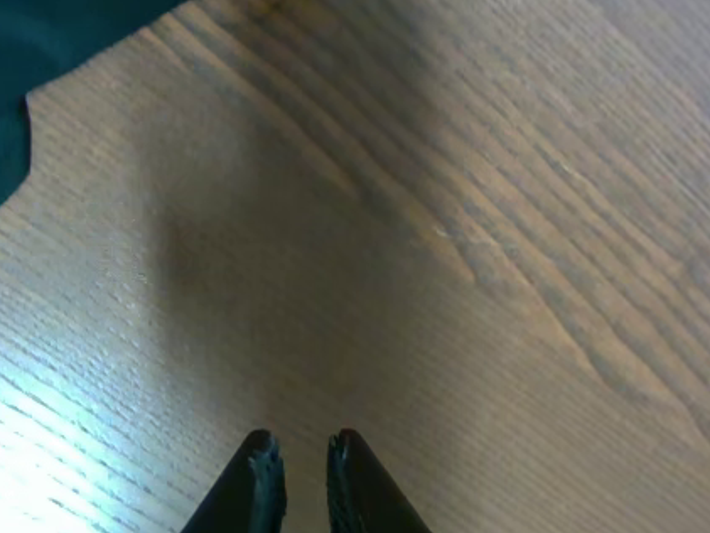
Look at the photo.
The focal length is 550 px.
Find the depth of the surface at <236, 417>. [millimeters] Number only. 192
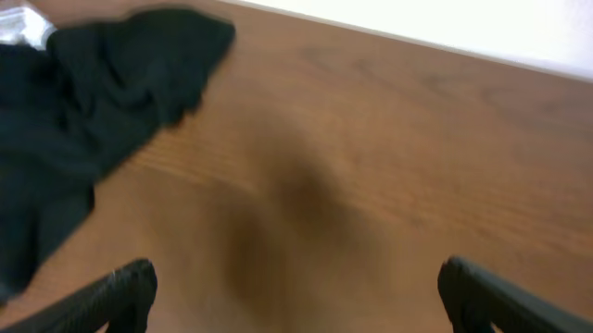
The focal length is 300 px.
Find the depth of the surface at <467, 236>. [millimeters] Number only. 341
